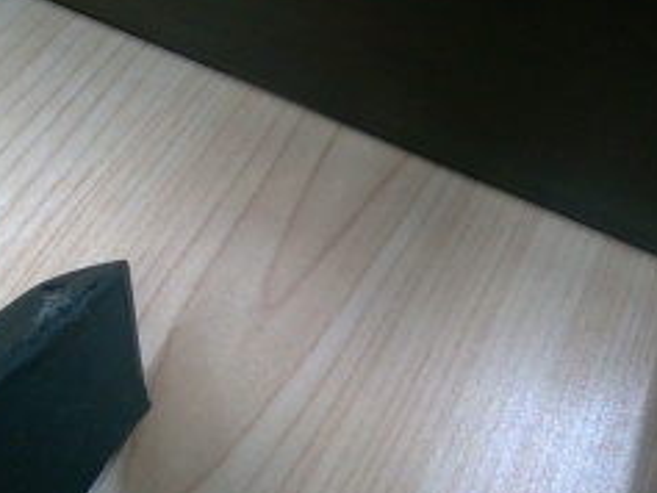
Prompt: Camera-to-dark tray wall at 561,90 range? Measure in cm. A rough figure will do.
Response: 8 centimeters

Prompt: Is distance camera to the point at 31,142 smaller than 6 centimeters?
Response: nope

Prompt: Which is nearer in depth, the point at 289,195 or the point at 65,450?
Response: the point at 65,450

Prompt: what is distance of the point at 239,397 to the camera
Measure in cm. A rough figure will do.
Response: 10 centimeters

